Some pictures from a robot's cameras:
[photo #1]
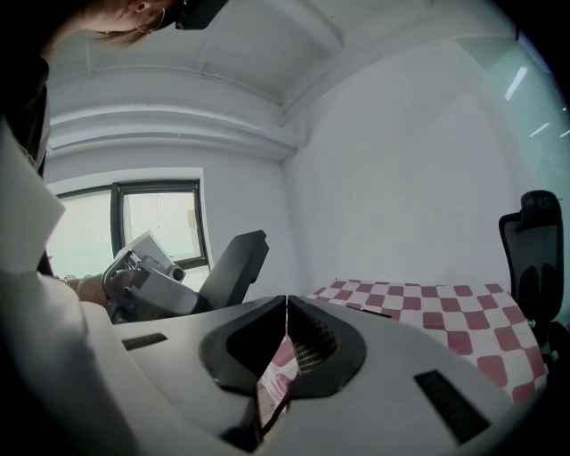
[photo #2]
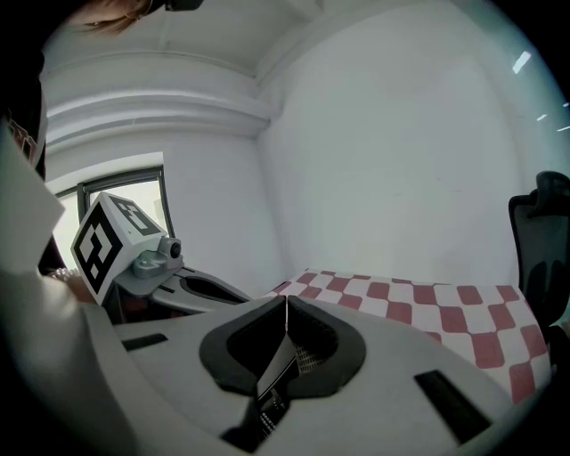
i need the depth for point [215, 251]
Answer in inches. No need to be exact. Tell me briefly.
About 48 inches from the camera.
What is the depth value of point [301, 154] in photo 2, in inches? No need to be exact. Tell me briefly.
45 inches, roughly.
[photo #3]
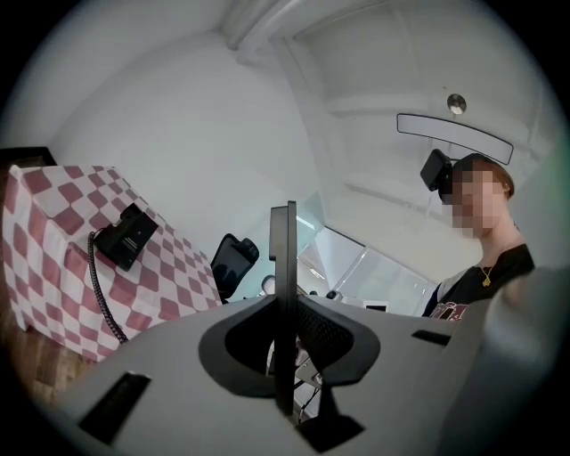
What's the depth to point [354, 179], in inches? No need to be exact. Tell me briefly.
About 96 inches from the camera.
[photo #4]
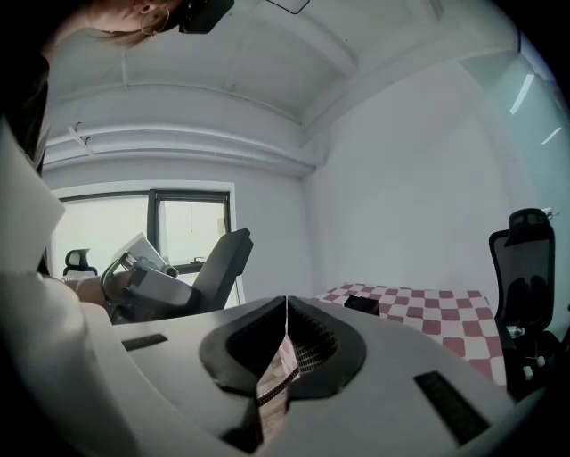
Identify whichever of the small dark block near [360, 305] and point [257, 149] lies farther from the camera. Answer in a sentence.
Point [257, 149] sits farther back.
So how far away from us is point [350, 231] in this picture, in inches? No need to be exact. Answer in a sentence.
I'd estimate 56 inches.
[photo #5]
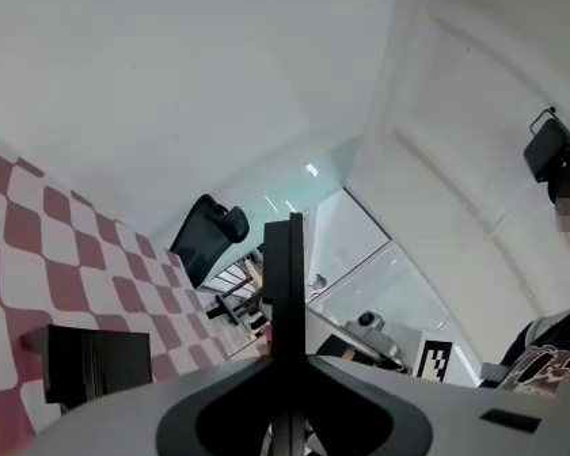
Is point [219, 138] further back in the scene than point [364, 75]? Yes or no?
no
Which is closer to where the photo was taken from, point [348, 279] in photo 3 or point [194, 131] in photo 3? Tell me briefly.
Should be point [194, 131] in photo 3.
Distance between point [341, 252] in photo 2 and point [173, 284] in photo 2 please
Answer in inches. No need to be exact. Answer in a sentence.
It's about 46 inches.
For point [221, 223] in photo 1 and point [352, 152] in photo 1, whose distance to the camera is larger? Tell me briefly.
Point [221, 223] in photo 1.
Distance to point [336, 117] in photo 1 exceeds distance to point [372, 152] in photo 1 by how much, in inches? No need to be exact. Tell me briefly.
Just about 7 inches.
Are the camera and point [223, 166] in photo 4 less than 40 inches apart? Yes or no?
no
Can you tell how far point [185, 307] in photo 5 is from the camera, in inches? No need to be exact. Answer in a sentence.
I'd estimate 20 inches.
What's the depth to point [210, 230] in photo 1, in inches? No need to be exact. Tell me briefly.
Around 47 inches.
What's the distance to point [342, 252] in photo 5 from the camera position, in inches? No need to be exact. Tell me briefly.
96 inches, roughly.
